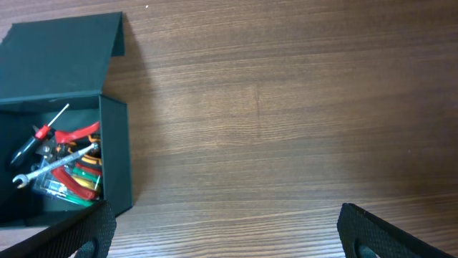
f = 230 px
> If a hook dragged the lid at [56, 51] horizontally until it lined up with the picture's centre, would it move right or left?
right
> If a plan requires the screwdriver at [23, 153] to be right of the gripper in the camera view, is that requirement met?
no
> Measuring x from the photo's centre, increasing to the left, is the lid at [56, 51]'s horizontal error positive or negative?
positive
